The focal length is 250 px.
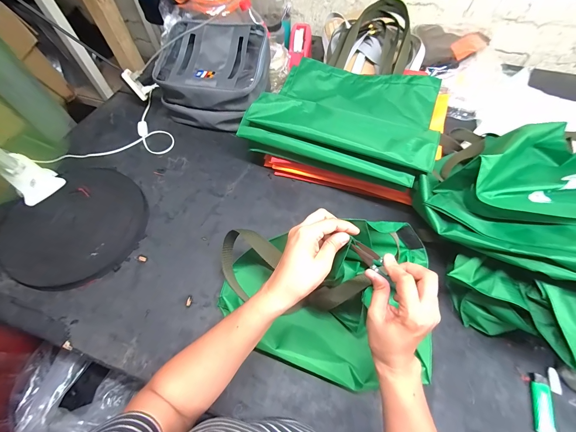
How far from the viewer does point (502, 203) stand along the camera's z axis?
16.46 inches

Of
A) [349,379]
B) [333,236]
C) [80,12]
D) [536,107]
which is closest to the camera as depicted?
[333,236]

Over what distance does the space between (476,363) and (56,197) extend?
0.903 m

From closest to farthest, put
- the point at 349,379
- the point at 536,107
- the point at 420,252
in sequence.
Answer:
the point at 349,379
the point at 420,252
the point at 536,107

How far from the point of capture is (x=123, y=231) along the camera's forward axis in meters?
0.533

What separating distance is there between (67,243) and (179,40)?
58.1cm

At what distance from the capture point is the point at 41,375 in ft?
2.235

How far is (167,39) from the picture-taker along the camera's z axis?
2.264 feet

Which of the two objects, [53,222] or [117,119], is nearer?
[53,222]

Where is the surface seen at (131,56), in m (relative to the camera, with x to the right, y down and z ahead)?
(-0.607, -0.619, 0.964)

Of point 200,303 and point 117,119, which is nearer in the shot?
point 200,303

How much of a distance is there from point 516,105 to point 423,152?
506mm

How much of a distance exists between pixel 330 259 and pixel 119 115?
0.802 metres

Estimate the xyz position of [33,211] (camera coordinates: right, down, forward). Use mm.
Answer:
(-552, -10, 540)

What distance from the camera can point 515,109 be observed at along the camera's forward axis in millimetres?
700

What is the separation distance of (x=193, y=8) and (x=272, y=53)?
23.9cm

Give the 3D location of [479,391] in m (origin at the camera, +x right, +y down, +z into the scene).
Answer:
(0.305, 0.280, 0.396)

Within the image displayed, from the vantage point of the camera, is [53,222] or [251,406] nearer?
[251,406]

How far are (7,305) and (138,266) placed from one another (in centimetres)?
23.8

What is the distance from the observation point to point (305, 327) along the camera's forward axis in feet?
1.445

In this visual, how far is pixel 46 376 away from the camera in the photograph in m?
0.682

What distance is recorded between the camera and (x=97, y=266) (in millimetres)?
498

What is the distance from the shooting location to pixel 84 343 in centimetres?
43.8
